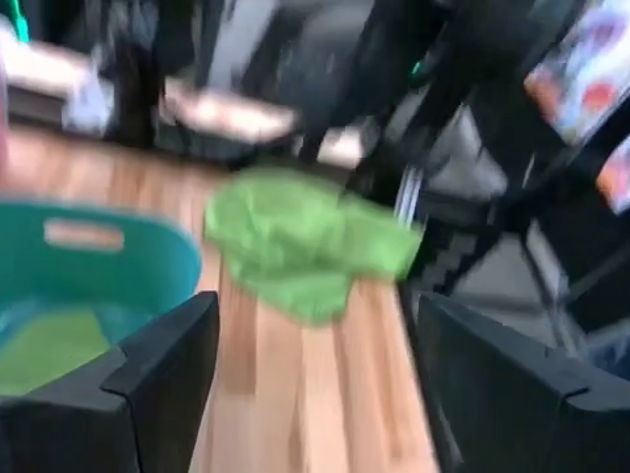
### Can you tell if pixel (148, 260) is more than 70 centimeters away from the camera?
no

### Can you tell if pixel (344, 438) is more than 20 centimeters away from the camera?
yes

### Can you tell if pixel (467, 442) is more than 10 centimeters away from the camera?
no

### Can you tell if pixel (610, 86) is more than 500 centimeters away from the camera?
no

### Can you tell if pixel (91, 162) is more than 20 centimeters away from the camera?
yes

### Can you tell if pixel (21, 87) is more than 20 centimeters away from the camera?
yes

